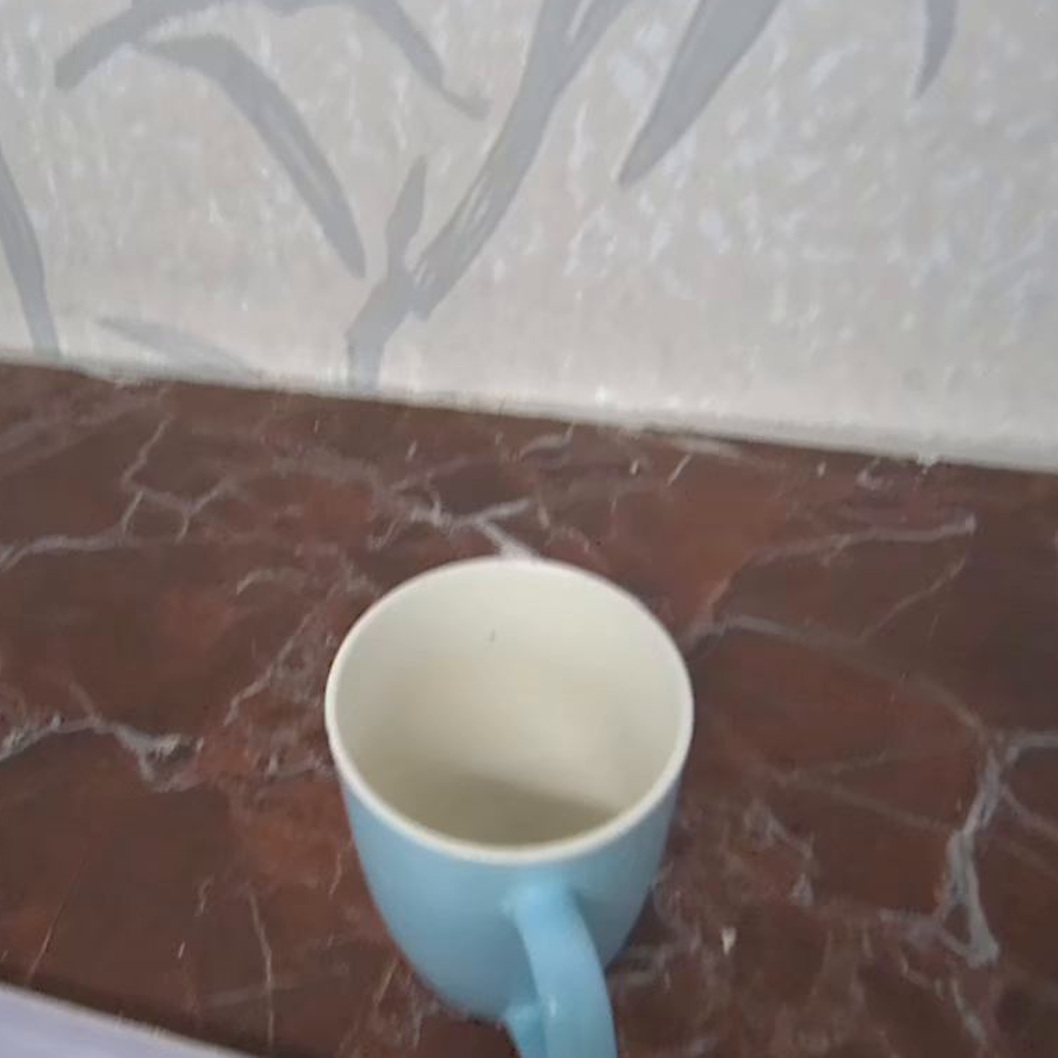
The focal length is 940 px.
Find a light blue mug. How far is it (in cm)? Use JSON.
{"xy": [506, 691], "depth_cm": 25.5}
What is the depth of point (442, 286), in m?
0.48
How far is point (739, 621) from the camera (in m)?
0.37
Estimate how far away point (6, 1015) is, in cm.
27.9
